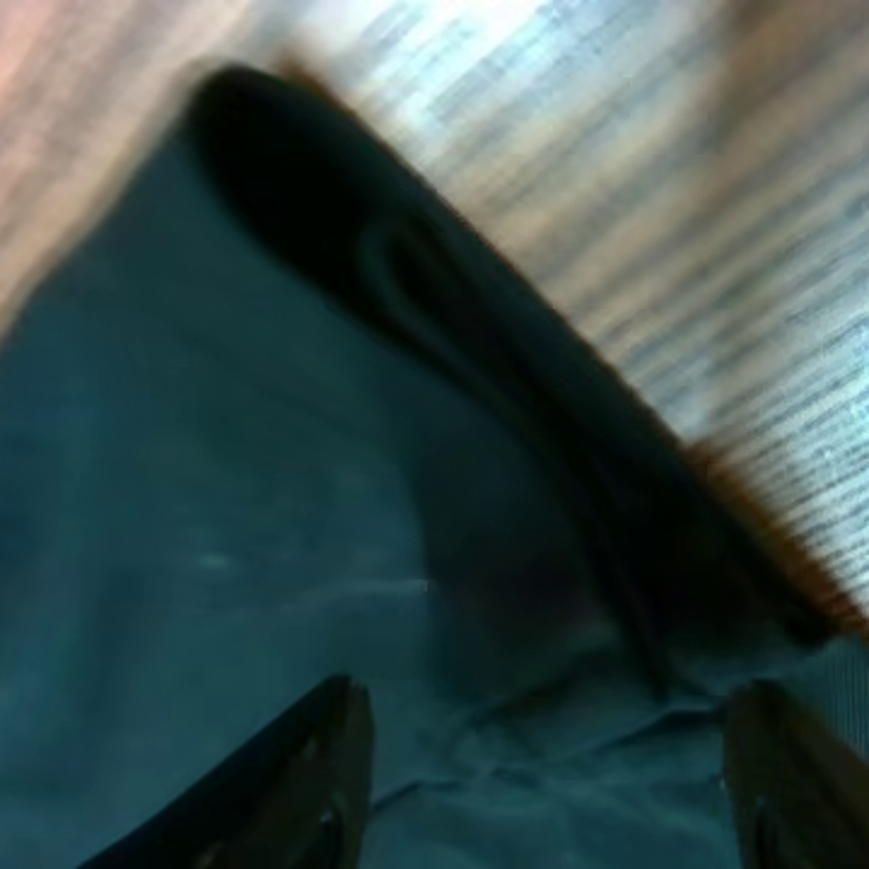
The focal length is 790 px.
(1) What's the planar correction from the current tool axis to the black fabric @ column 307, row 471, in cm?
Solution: left 3.8 cm, then up 1.4 cm
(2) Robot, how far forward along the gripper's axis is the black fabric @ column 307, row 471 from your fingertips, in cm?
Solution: about 3.7 cm
